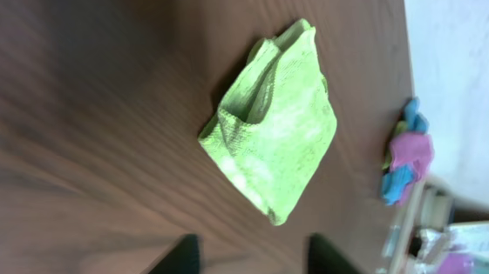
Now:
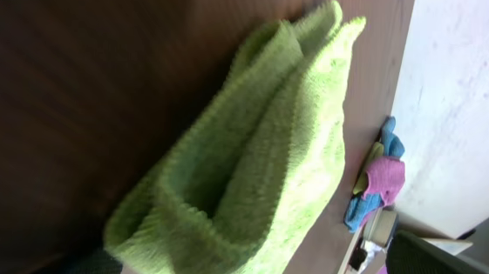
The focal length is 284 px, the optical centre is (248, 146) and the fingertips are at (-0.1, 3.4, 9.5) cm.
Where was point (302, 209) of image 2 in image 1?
[305, 146]
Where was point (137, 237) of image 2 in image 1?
[211, 135]
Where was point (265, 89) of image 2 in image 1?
[262, 70]
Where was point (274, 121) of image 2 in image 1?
[263, 85]
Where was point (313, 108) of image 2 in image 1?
[291, 78]
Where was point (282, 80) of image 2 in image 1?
[271, 65]
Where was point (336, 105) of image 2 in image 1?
[312, 78]
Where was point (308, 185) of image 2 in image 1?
[304, 128]
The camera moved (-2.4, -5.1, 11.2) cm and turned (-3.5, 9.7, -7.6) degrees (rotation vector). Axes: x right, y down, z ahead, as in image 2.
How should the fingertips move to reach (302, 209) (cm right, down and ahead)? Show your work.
Same point in image 1: (305, 146)
Lens distortion: small
Without the rotation = (305, 146) rotated by (3.5, -9.7, 7.6) degrees = (257, 133)
Shift in y = 133 − 209 = -76 px
Pixels from centre = 133 − 146 = -13 px
Depth = (focal length × move down − pixels from centre × move ahead) / shift = (284 × (-5.1) − (-13) × 11.2) / (-76) = (-1448.4 − (-145.6)) / (-76) = -1302.8 / (-76) = 17.1 cm
Right of the camera = (x − centre x) × depth / focal length = (302 − 248) × 17.1 / 284 = 3.3 cm
Down from the camera = (y − centre y) × depth / focal length = (209 − 146) × 17.1 / 284 = 3.8 cm
Offset = (right, down, depth) − fingertips = (3.3, 3.8, 17.1) − (-0.1, 3.4, 9.5) = (3.4, 0.4, 7.6) cm
Between the fingers? no
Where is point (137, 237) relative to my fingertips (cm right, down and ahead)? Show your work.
Same point in image 1: (211, 135)
Lens distortion: small
Without the rotation = (211, 135) rotated by (3.5, -9.7, 7.6) degrees = (163, 109)
Shift in y = 109 − 237 = -128 px
Pixels from centre = 109 − 146 = -37 px
Depth = (focal length × move down − pixels from centre × move ahead) / shift = (284 × (-5.1) − (-37) × 11.2) / (-128) = (-1448.4 − (-414.4)) / (-128) = -1034 / (-128) = 8.1 cm
Right of the camera = (x − centre x) × depth / focal length = (137 − 248) × 8.1 / 284 = -3.2 cm
Down from the camera = (y − centre y) × depth / focal length = (237 − 146) × 8.1 / 284 = 2.6 cm
Offset = (right, down, depth) − fingertips = (-3.2, 2.6, 8.1) − (-0.1, 3.4, 9.5) = (-3.1, -0.8, -1.4) cm
Between the fingers? maybe
